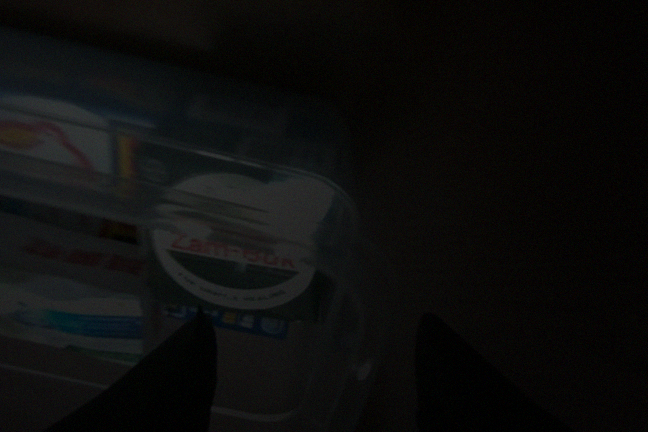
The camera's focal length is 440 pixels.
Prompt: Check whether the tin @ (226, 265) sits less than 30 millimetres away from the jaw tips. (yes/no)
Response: no

